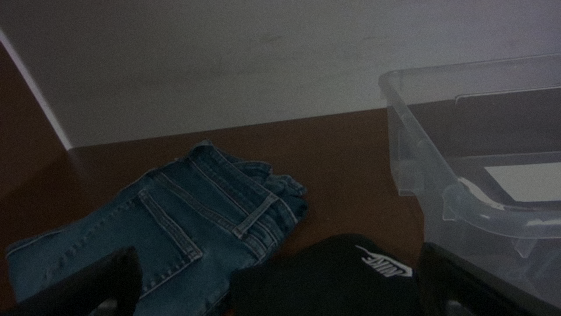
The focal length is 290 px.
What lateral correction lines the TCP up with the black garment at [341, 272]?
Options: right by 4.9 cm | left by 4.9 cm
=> right by 4.9 cm
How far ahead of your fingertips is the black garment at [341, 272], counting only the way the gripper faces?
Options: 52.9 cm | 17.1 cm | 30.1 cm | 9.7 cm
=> 9.7 cm
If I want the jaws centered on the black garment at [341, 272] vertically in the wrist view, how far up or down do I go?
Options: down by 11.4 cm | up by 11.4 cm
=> down by 11.4 cm
